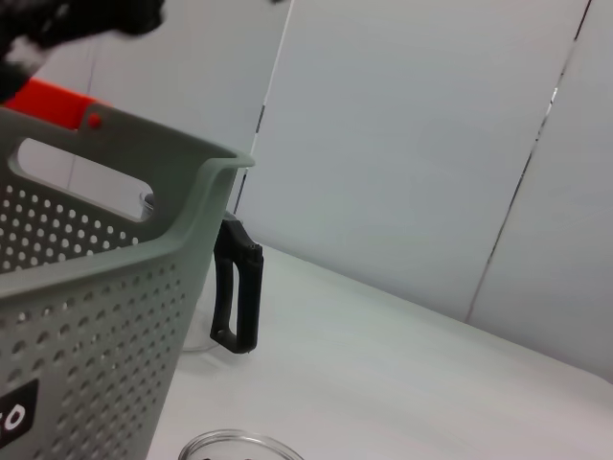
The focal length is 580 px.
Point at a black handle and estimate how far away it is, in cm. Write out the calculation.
Pixel: (235, 248)
Edges: (234, 353), (240, 222)
Size in the image = sqrt((240 - 234)^2 + (353 - 222)^2) = 131 px
Real size ≈ 10.9 cm
Depth = focal length * real size / size in the image = 580 * 10.9 / 131 = 48.3 cm
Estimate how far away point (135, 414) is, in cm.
29.2
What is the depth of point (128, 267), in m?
0.221
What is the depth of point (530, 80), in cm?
80.6
